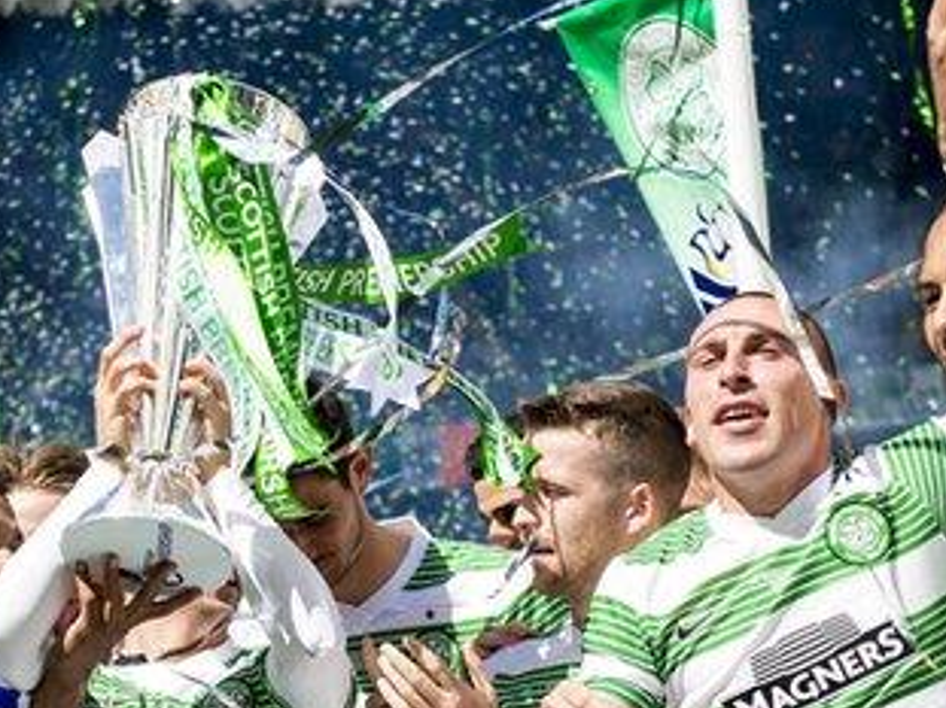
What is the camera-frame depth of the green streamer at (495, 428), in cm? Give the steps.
Edges: (458, 370), (509, 487)
True size across the view ≈ 20.4 cm
Size in pixels = sqrt((509 - 458)^2 + (487 - 370)^2) = 128 px
Focal length ≈ 3570 px
Distance = focal length * true size / size in pixels = 3570 * 20.4 / 128 = 569.0 cm
